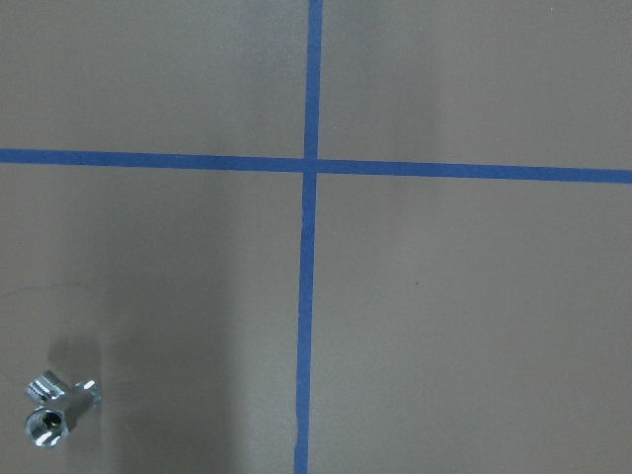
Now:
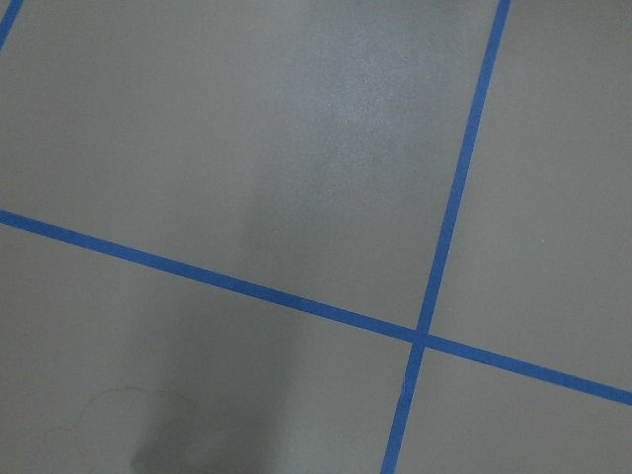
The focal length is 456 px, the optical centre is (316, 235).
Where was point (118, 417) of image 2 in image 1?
[22, 320]
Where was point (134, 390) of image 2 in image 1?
[29, 291]
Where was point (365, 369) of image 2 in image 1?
[261, 211]
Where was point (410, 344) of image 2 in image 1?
[301, 173]
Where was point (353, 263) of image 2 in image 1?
[220, 104]
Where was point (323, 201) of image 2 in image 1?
[171, 44]
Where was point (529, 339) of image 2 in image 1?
[425, 138]
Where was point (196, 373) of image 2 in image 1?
[86, 259]
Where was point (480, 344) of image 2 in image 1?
[374, 156]
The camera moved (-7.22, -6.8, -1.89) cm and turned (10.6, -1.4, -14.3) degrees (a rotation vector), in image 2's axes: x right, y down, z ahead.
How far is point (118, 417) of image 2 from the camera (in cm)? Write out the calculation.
In image 1: (22, 320)
Lens distortion: small
Corrected for the turn = (22, 320) rotated by (-10.6, 1.4, 14.3) degrees = (4, 331)
Shift in x = 4 - 118 = -114 px
Pixels from centre = 4 - 316 = -312 px
Depth = (focal length × move right - pixels from centre × move ahead) / shift = (456 × (-7.22) - (-312) × (-1.89)) / (-114) = (-3292.32 - 589.68) / (-114) = -3882 / (-114) = 34.1 cm
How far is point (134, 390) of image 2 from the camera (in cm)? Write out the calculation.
In image 1: (29, 291)
Lens distortion: small
Corrected for the turn = (29, 291) rotated by (-10.6, 1.4, 14.3) degrees = (22, 304)
Shift in x = 22 - 134 = -112 px
Pixels from centre = 22 - 316 = -294 px
Depth = (focal length × move right - pixels from centre × move ahead) / shift = (456 × (-7.22) - (-294) × (-1.89)) / (-112) = (-3292.32 - 555.66) / (-112) = -3847.98 / (-112) = 34.4 cm
